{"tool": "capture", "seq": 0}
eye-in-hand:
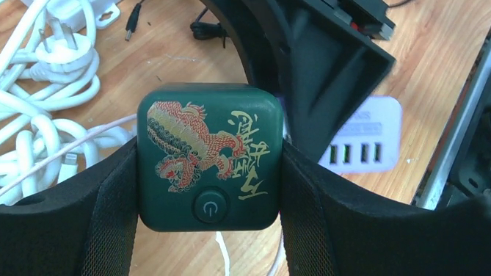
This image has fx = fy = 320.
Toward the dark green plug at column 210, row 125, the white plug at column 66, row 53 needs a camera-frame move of 10 cm to the right, 4 cm down and 9 cm back.
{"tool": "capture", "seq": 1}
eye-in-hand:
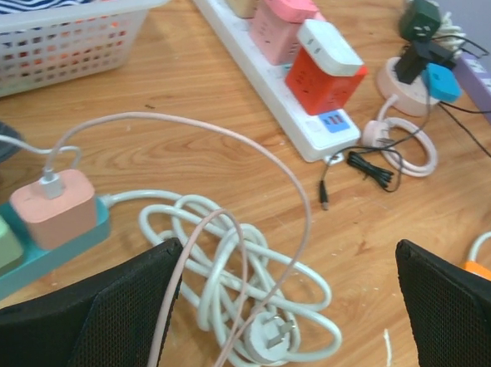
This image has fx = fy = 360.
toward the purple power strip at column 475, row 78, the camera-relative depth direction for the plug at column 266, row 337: farther
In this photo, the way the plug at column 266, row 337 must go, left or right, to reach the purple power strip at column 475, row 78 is right.
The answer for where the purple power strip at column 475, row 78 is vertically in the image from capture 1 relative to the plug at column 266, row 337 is up.
